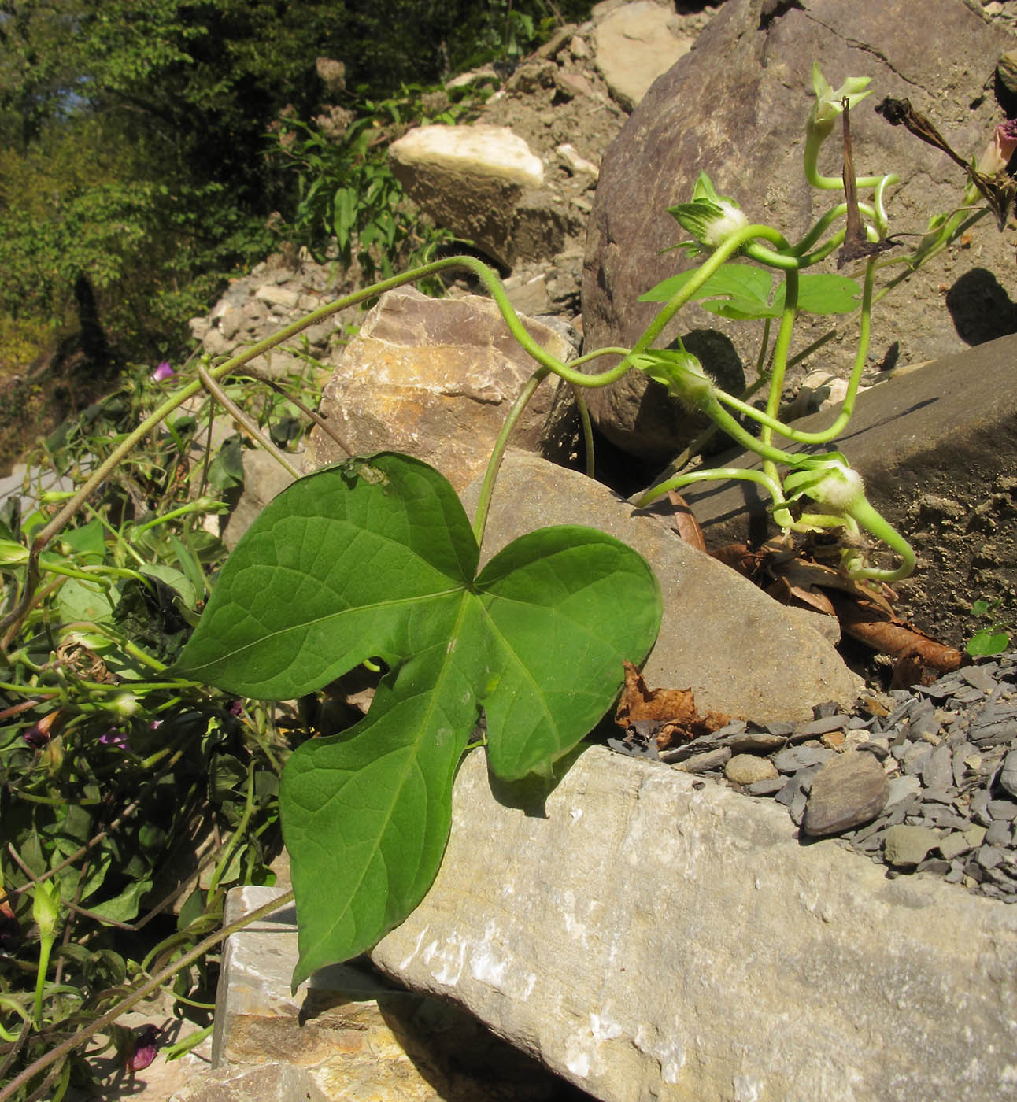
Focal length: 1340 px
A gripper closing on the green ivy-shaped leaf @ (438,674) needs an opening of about 11 centimetres.
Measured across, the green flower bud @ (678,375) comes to 1 centimetre.
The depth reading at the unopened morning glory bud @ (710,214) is 36 centimetres.
